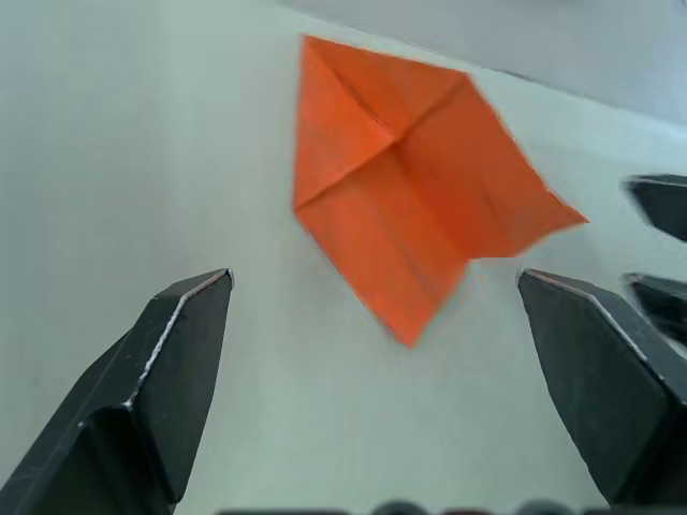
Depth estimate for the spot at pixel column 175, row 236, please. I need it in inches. 6.7 inches.
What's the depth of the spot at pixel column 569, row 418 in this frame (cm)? 7.9 centimeters.
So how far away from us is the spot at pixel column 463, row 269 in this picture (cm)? 23.7 centimeters.
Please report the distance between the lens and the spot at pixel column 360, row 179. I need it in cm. 21.6 centimeters.
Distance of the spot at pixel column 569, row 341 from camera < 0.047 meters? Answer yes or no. No.
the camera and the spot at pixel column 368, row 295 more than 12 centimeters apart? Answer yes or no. Yes.
